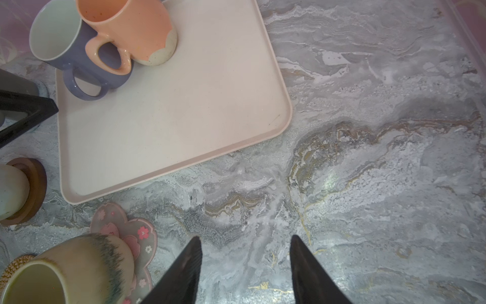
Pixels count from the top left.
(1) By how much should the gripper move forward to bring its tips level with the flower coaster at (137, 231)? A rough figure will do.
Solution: ~11 cm.
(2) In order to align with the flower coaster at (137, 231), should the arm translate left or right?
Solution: Left.
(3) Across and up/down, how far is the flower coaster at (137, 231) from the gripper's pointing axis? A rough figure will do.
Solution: 16 cm left and 13 cm down.
